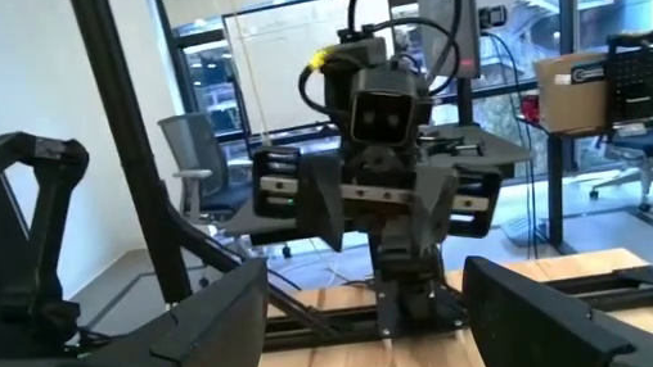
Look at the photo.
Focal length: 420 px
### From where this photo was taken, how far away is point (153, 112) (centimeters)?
331.3 centimeters

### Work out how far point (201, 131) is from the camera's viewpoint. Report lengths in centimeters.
296.4 centimeters

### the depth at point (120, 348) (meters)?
0.060 meters

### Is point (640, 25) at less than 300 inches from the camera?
yep

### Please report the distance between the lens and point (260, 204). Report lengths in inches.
12.8 inches

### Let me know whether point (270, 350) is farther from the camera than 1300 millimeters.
nope

